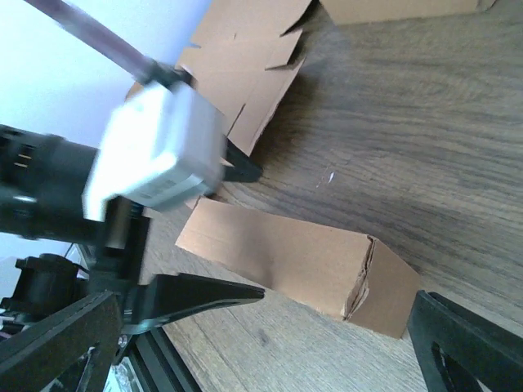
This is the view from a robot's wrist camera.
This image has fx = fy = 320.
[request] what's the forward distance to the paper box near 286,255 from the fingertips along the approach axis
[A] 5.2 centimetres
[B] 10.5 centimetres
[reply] [B] 10.5 centimetres
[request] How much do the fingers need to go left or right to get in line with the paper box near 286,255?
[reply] 1.5 centimetres right
